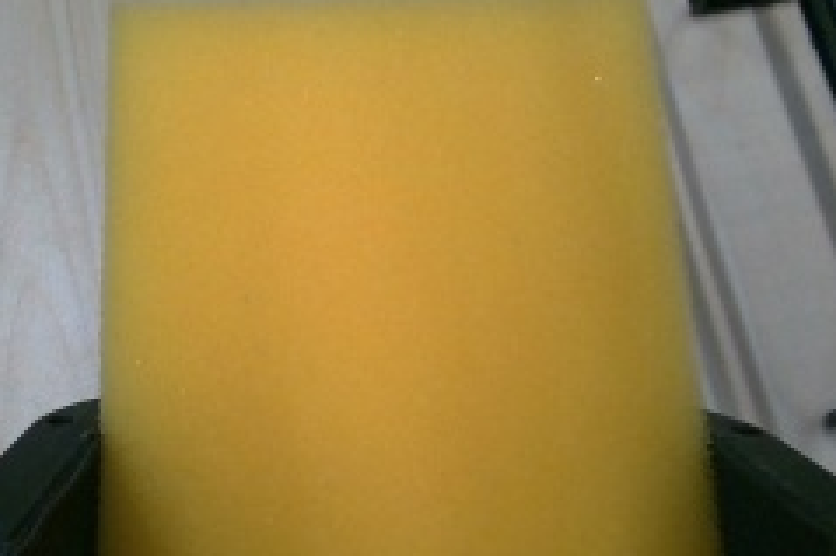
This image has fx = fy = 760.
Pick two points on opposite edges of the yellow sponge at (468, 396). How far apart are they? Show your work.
True span ≈ 6.0 cm
Endpoints: (106, 396), (694, 396)
Span in the image = 694 - 106 = 588 px
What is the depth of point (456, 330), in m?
0.07
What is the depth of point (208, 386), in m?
0.07
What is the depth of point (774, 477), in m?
0.07
